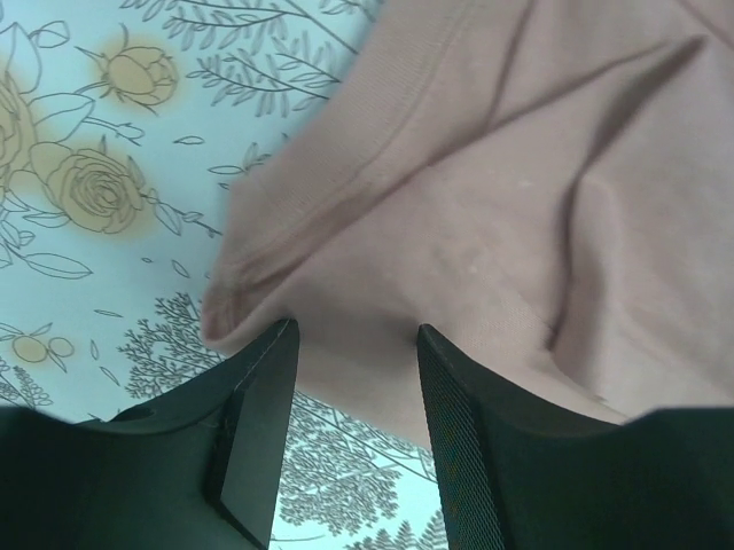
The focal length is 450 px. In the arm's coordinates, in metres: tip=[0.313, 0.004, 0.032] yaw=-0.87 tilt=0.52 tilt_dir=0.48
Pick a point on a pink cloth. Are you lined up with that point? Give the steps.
Pink cloth: at (510, 182)
Going straight down, the gripper lands at: (351, 321)
Offset right in the image ≈ 0.052 m
Offset up in the image ≈ 0.048 m
Image right, in the arm's axes = (cos(yaw), sin(yaw)) = (cos(-0.87), sin(-0.87)) = (0.645, -0.764)
Image up, in the arm's axes = (-sin(yaw), cos(yaw)) = (0.764, 0.645)
Move = offset right × image right + offset up × image up = 0.052 × (0.645, -0.764) + 0.048 × (0.764, 0.645) = (0.070, -0.009) m
Goal = tip + move = (0.313, 0.004) + (0.070, -0.009) = (0.383, -0.005) m
Length of the move = √(0.070² + (-0.009)²) = 0.071 m
Lined up (within 0.02 m)? 0.071 ≥ 0.02, so no
